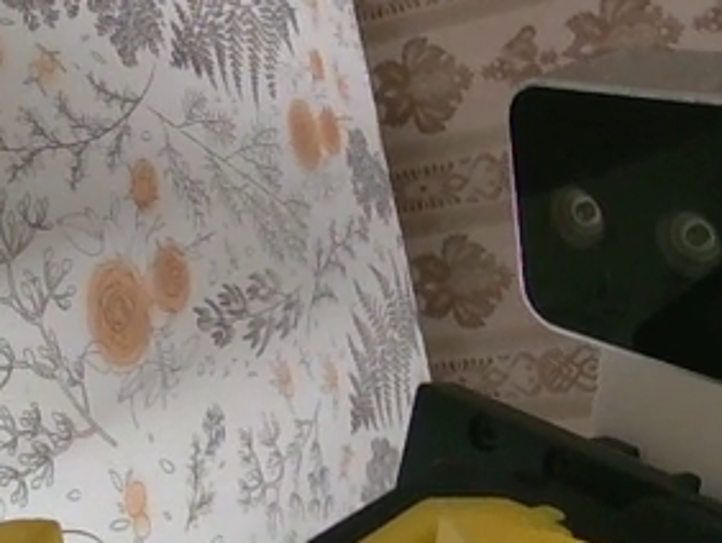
* **camera range to the spot at 134,67:** 388 millimeters
* **the spot at 451,224 depth from viewpoint:** 716 millimeters
* **the spot at 692,334 depth from viewpoint:** 148 millimeters
